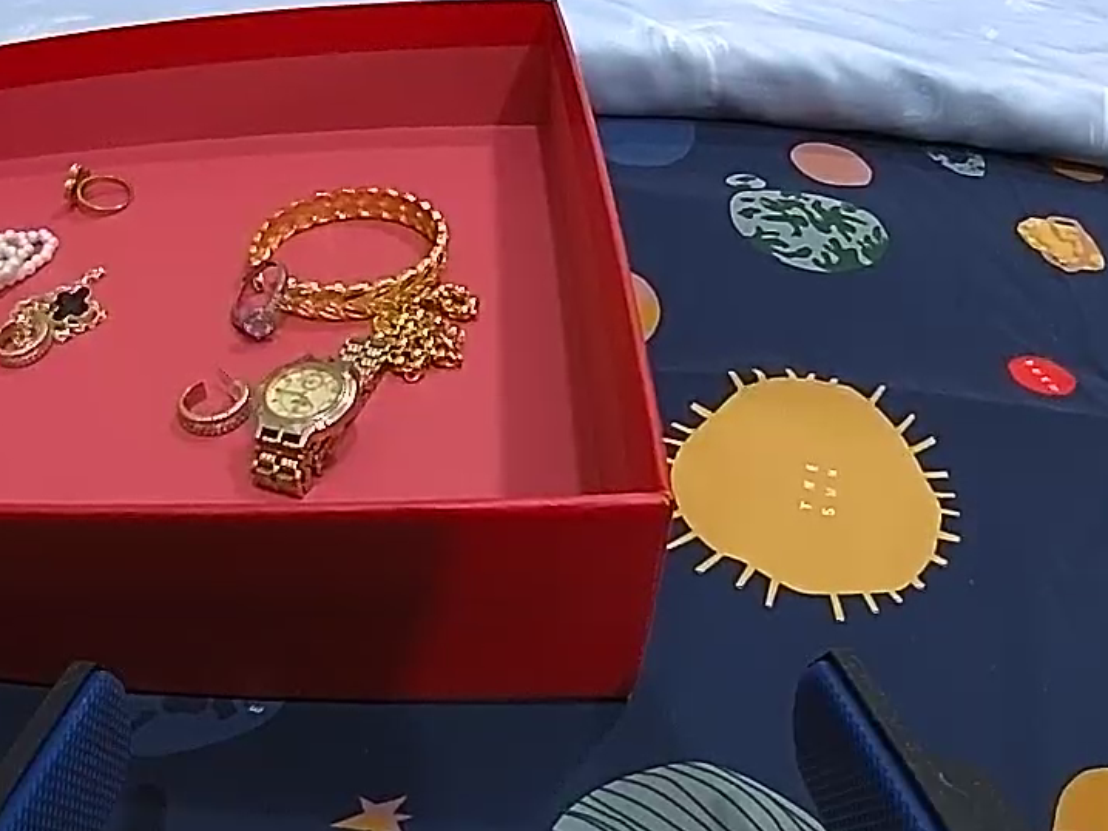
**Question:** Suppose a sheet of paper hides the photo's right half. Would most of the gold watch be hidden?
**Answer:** no

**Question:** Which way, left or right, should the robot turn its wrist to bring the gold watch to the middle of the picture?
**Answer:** left

